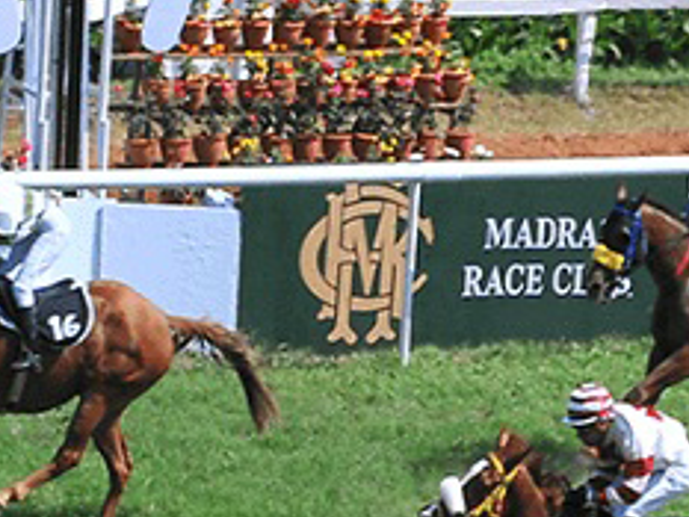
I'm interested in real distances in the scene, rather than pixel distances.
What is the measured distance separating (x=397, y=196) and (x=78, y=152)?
105 inches

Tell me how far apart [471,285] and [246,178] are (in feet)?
4.94

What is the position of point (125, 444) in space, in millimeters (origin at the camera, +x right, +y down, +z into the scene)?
(-998, 850, 18215)

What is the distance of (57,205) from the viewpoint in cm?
1786

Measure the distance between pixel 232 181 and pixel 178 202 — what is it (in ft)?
2.49

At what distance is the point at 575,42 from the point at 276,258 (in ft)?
29.2

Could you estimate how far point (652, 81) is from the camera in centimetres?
2904

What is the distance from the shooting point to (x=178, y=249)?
20.3m

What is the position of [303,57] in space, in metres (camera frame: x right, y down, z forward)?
(-0.27, -1.29, 25.70)

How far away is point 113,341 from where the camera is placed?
17.6 m

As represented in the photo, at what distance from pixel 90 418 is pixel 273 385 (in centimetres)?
274

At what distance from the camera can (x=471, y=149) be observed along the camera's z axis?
26.7 m

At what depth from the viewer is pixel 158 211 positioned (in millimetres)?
20212

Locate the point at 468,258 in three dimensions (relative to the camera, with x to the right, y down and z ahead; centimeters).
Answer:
(65, 0, 2094)

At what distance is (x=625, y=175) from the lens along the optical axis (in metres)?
21.0

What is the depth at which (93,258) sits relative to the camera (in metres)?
20.2

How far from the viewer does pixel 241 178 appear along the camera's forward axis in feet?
66.1
